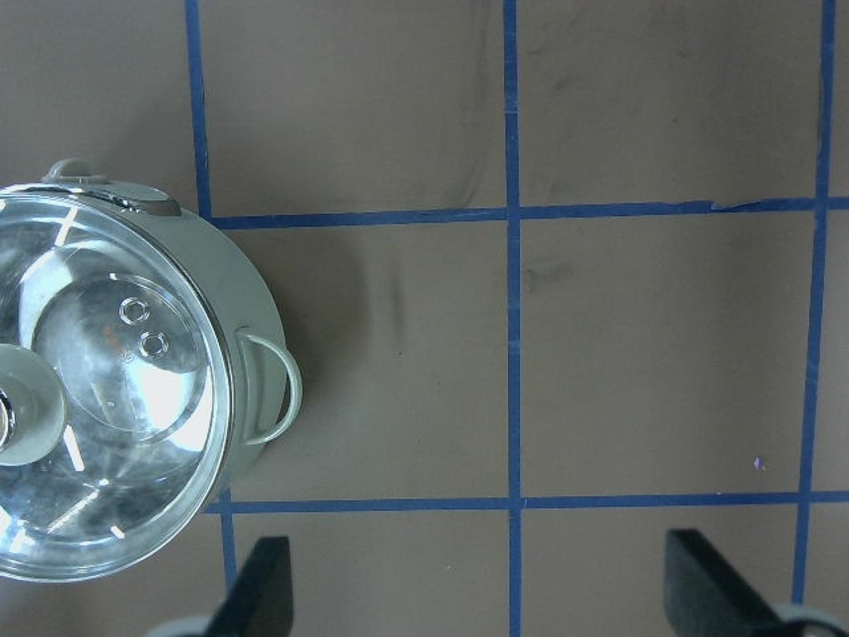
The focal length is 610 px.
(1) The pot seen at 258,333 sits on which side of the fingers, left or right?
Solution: Left.
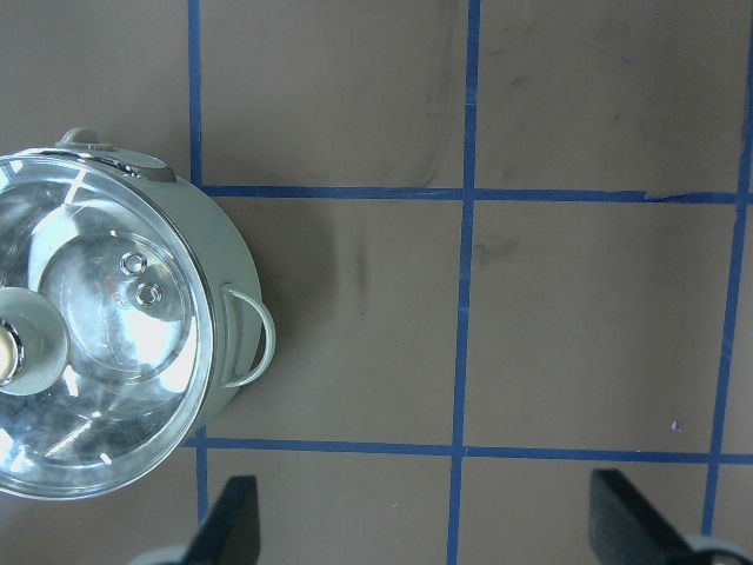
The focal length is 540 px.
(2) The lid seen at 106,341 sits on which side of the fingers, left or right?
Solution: Left.
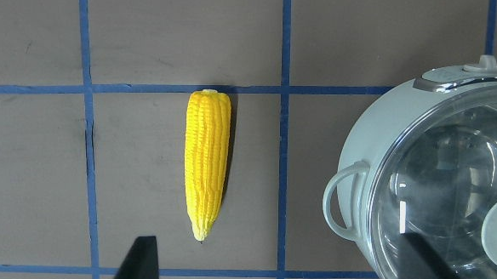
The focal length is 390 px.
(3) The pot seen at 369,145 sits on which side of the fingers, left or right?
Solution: Right.
